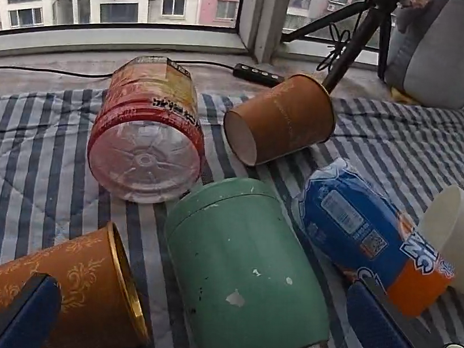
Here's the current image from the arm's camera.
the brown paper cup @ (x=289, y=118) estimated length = 10.3 cm
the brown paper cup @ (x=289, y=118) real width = 5.8 cm
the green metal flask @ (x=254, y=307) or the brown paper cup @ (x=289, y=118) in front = The green metal flask
